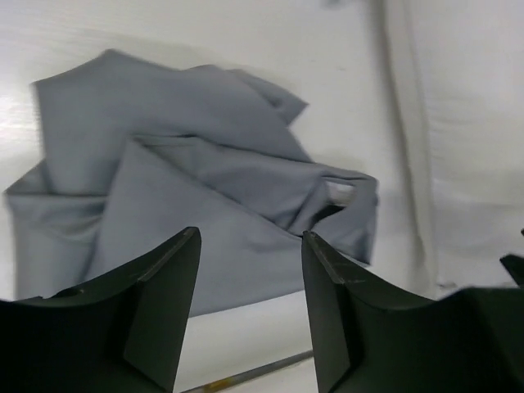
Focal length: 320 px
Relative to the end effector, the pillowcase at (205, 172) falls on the left.
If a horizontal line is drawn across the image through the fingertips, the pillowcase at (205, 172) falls above it.
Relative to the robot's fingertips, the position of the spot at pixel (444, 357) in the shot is lower.
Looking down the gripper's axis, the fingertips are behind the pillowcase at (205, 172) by 17.2 cm.
